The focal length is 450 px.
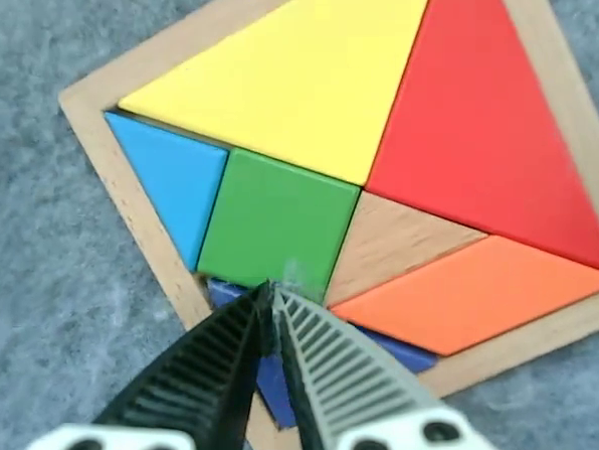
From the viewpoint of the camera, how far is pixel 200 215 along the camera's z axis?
12.3 cm

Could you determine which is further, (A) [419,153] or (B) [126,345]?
(B) [126,345]

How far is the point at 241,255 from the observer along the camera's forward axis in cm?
12.3

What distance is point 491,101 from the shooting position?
0.375 feet

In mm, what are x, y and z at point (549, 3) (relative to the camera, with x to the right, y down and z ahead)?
(65, -57, 119)

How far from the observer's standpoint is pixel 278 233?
121mm

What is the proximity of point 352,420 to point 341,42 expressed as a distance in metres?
0.087

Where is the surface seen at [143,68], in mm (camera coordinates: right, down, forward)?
(-41, -41, 120)

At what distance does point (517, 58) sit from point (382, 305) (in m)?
0.070

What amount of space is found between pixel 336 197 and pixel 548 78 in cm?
6.0

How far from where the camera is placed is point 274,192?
0.393 ft

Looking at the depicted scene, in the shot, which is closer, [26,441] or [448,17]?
[448,17]

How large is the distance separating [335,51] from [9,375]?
13.8 centimetres

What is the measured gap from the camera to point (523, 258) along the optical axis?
0.118m

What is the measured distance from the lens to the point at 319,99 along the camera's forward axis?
0.117m

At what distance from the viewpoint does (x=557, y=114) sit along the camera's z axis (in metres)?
0.114
